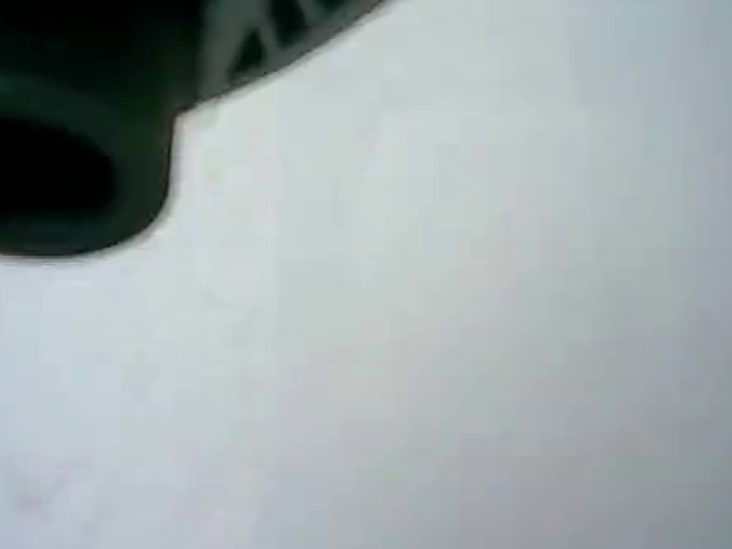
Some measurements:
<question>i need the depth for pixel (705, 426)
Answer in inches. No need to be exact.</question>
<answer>12</answer>
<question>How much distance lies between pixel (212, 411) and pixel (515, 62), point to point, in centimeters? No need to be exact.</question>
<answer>18</answer>
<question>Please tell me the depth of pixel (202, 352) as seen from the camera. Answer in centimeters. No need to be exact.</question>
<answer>28</answer>
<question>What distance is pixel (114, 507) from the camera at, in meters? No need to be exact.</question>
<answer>0.26</answer>
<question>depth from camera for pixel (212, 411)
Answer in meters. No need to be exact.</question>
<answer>0.27</answer>
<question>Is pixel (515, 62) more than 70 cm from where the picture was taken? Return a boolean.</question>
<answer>False</answer>
